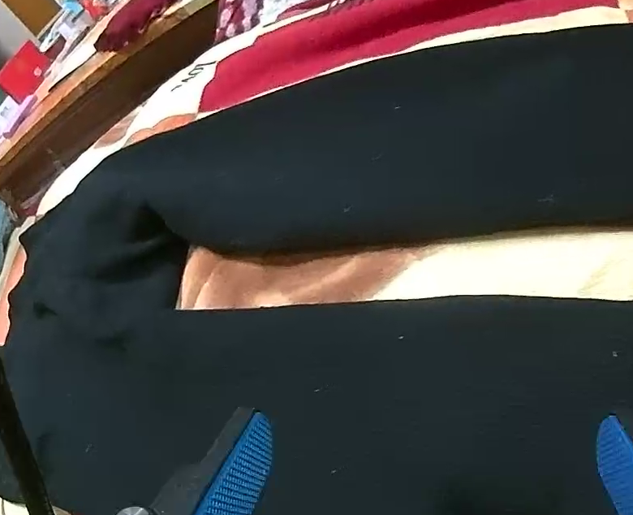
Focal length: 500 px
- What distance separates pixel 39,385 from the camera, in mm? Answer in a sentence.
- The z-distance from the camera to pixel 39,385 is 285 millimeters.
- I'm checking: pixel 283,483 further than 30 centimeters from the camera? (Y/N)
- N
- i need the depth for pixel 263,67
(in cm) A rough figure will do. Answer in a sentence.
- Pixel 263,67 lies at roughly 37 centimeters from the camera.
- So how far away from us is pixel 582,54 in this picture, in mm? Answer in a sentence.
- In camera coordinates, pixel 582,54 has a depth of 198 millimeters.
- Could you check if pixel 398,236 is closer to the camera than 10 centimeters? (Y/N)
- N
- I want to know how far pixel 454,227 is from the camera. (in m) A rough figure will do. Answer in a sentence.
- The camera is separated from pixel 454,227 by 0.19 meters.
